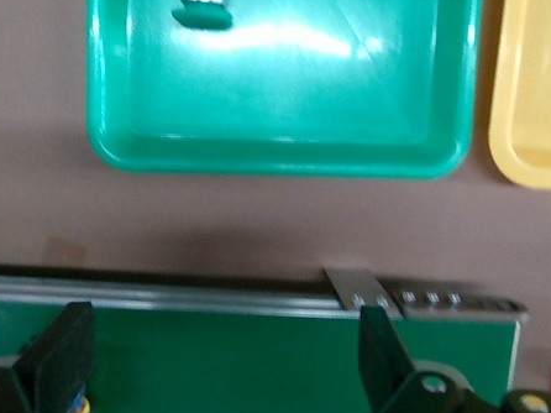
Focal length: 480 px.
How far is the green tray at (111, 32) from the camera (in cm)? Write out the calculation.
Actual size ≈ 25.0 cm
Edge pixels: (88, 12), (479, 12)
Size in the image = 479 − 88 = 391 px
Distance from the camera = focal length × actual size ÷ size in the image = 480 × 25.0 ÷ 391 = 30.7 cm
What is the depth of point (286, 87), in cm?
33.2
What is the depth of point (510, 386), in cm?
29.8
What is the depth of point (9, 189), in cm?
33.2
